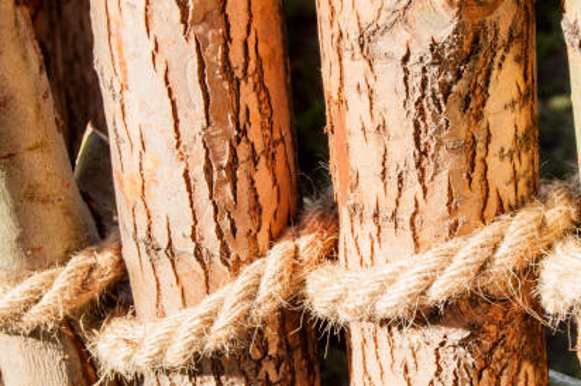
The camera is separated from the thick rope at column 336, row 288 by 568 millimeters.
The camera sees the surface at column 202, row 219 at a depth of 581 millimeters.
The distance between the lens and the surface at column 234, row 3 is 560 millimeters.
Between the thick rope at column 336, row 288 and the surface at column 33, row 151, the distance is 146 millimeters.
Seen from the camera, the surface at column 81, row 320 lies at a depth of 634 millimeters.
